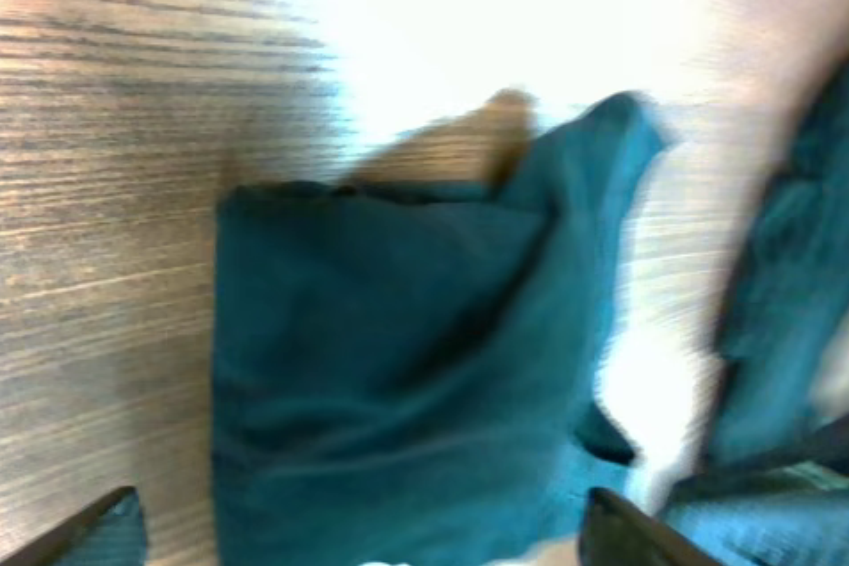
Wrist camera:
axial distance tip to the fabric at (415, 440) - 6.9 centimetres.
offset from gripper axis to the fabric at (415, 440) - 1.5 centimetres right / 4.0 centimetres down.
